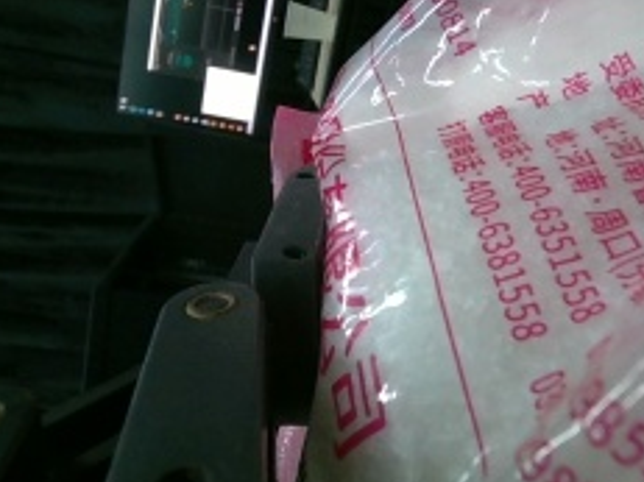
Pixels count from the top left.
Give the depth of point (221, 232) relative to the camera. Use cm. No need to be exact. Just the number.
200
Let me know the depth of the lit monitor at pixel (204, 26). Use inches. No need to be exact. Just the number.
71
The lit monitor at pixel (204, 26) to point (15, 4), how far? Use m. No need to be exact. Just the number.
0.81
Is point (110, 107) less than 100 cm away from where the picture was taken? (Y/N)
N
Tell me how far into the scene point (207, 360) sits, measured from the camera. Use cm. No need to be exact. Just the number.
7
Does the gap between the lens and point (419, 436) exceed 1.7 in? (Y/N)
Y
